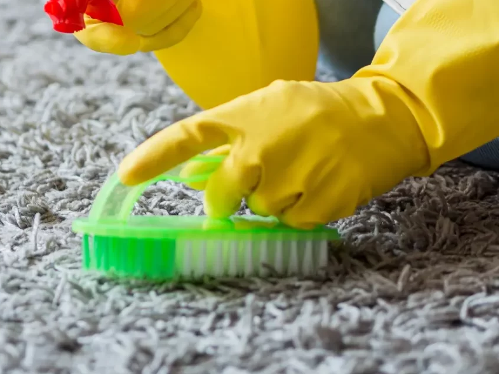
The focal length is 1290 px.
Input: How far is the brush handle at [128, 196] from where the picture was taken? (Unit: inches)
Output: 29.0
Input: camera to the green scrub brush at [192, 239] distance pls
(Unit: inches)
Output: 27.9
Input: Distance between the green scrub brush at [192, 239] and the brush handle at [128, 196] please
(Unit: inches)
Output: 2.0
